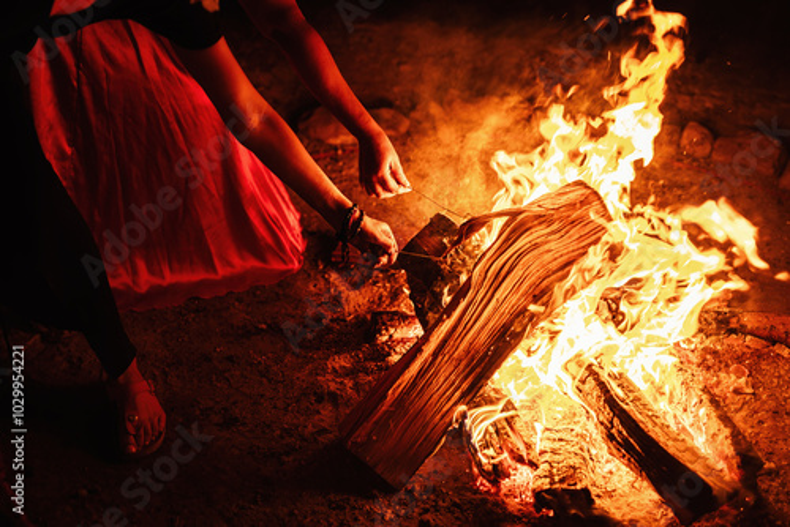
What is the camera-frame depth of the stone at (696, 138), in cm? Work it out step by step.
Opposite edges: (696, 121), (696, 159)
Actual size parallel to the image plane ≈ 28.6 cm
Apparent size = 159 − 121 = 38 px
Focal length ≈ 540 px
Depth = focal length × actual size / apparent size = 540 × 28.6 / 38 = 406.4 cm
